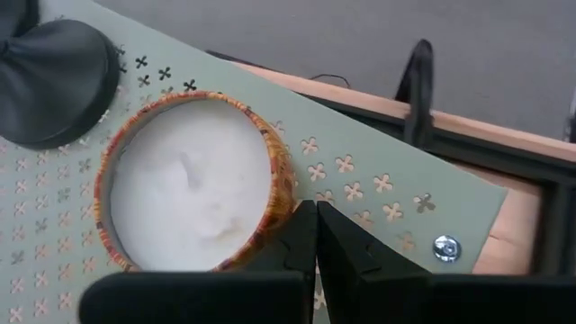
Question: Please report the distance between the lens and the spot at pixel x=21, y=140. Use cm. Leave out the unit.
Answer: 13.0

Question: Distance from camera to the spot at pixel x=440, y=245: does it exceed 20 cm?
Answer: nope

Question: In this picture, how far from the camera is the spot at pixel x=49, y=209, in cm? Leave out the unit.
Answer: 13.1

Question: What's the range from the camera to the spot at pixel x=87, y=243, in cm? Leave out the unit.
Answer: 12.4

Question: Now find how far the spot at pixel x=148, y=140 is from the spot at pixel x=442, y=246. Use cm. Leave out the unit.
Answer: 11.6

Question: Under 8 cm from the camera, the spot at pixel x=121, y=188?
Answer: nope

